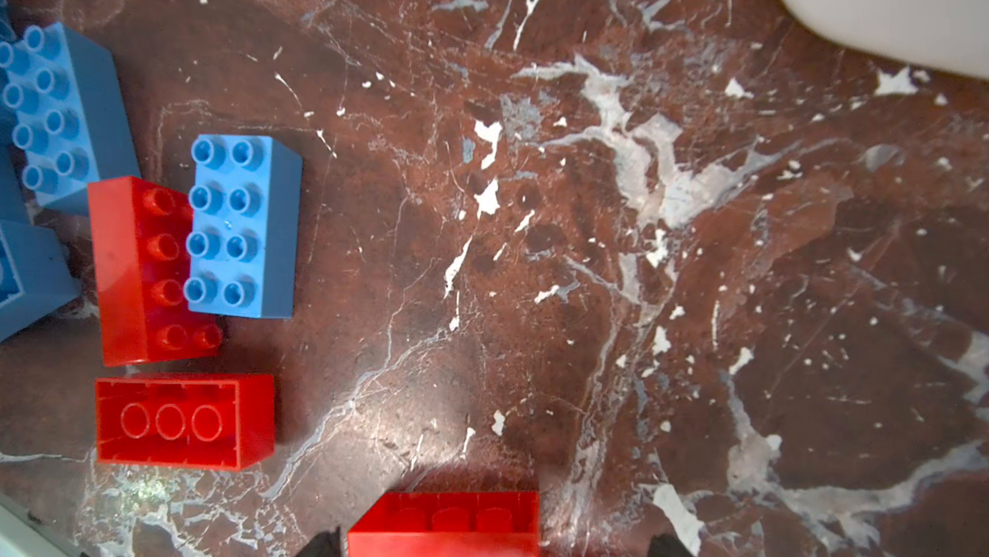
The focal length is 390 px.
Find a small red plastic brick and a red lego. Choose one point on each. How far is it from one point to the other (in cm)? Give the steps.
Small red plastic brick: pixel (190, 421), depth: about 15.2 cm
Red lego: pixel (140, 215), depth: about 14.3 cm
Difference in the image plane: about 7.4 cm
Depth difference = 15.2 - 14.3 = 0.9 cm
Distance = sqrt(difference in the image plane^2 + depth difference^2) = sqrt(7.4^2 + 0.9^2) = 7.5 cm
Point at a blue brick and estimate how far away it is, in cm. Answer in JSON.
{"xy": [244, 198], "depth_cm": 14.8}
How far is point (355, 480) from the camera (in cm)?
16.4
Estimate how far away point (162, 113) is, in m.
0.17
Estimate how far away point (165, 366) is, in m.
0.18
